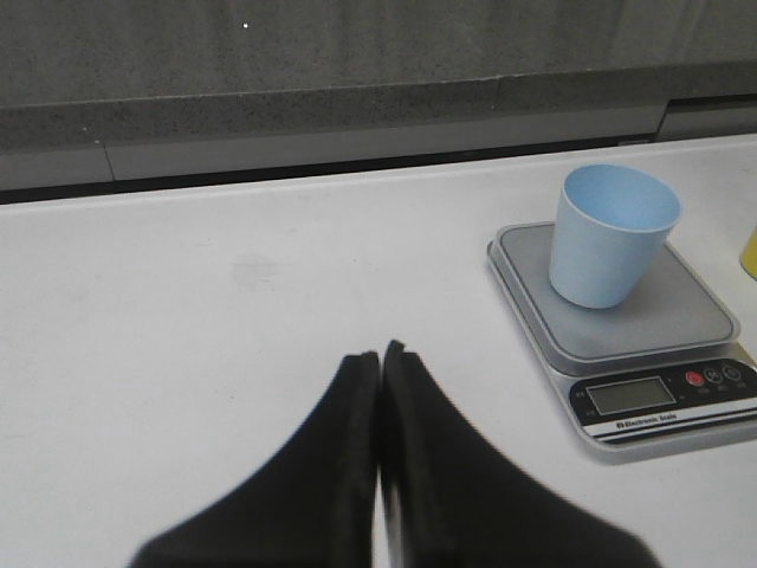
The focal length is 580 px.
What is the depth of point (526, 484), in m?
0.071
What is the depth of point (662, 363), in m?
0.406
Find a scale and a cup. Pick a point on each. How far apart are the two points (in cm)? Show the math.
Scale: at (651, 373), depth ≈ 40.1 cm
Cup: at (619, 213), depth ≈ 42.1 cm
Gap in the image plane ≈ 11.2 cm
Depth gap = 42.1 - 40.1 = 2.0 cm
Straight-line distance = √(gap in the image plane² + depth gap²) = √(11.2² + 2.0²) = 11.4 cm
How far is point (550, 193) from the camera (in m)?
0.593
